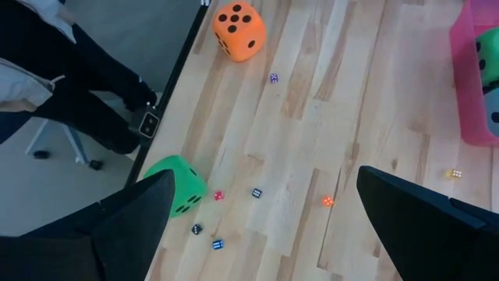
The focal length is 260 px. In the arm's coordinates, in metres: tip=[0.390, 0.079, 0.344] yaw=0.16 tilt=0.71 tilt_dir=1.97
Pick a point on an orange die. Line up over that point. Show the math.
Orange die: at (238, 23)
Where the gripper would land: (295, 213)
Gap right in the image ≈ -0.080 m
Gap up in the image ≈ 0.330 m
Image right, in the arm's axes = (cos(yaw), sin(yaw)) = (cos(0.16), sin(0.16)) = (0.987, 0.159)
Image up, in the arm's axes = (-sin(yaw), cos(yaw)) = (-0.159, 0.987)
Move = gap right × image right + gap up × image up = -0.080 × (0.987, 0.159) + 0.330 × (-0.159, 0.987) = (-0.131, 0.313) m
Target = tip + move = (0.390, 0.079) + (-0.131, 0.313) = (0.259, 0.392) m
Distance to move = √((-0.131)² + 0.313²) = 0.339 m
Already lined up (within 0.02 m)? 0.339 ≥ 0.02, so no
